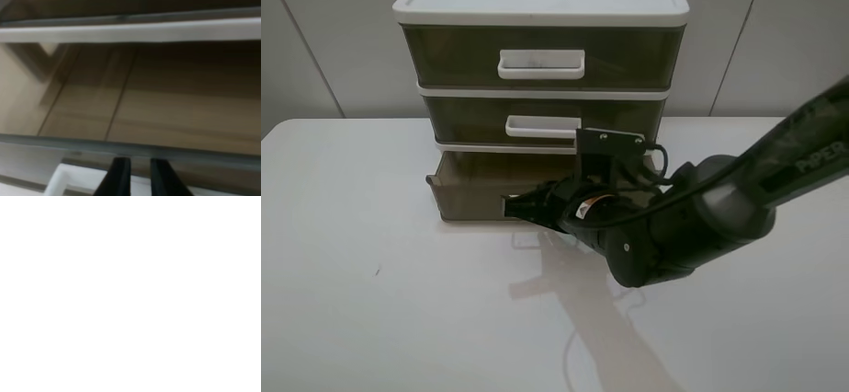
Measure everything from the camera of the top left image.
Along the camera's viewing axis, point (176, 163) is 111 millimetres out.
Point (126, 177) is at a depth of 98 millimetres.
In this image, point (202, 23) is behind point (181, 195) by roughly 34 millimetres.
As the crow flies, point (181, 195) to point (113, 178) is 23 millimetres.
Between point (126, 177) and point (176, 163), the distance is 23 millimetres.
Measured from the camera, point (113, 178) is 95 millimetres away.
